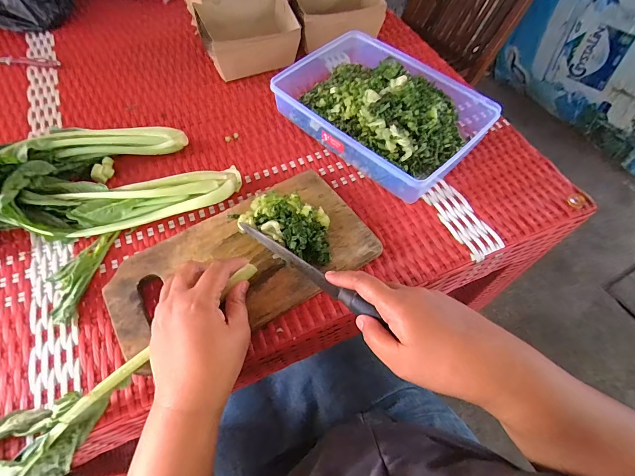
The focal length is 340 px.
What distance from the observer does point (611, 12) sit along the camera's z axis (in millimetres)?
1131

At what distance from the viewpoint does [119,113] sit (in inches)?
20.78

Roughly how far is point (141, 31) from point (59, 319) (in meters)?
0.561

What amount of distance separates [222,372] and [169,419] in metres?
0.050

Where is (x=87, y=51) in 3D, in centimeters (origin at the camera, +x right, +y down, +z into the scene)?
(-41.2, -33.3, 61.3)

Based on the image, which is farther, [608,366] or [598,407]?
[608,366]

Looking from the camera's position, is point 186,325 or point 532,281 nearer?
point 186,325

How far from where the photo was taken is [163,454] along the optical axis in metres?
0.254

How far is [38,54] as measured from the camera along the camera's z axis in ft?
1.992

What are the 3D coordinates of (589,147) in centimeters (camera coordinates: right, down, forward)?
(114.3, -37.9, 144.0)

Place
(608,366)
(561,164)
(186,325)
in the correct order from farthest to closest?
(561,164) > (608,366) > (186,325)

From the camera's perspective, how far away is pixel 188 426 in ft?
0.878

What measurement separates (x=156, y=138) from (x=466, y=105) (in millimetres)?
455

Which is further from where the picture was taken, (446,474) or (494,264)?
(494,264)

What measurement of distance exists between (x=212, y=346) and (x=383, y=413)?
295 mm

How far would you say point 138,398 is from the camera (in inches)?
12.69

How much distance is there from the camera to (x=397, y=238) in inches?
16.18

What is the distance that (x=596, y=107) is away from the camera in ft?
4.403

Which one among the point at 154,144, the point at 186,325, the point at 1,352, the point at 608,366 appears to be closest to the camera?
the point at 186,325

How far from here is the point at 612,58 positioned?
1.201 m

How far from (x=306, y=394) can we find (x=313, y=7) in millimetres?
672

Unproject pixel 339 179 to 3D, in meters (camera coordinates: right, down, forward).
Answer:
(0.029, -0.079, 0.464)

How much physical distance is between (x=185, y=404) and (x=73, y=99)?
0.532 meters
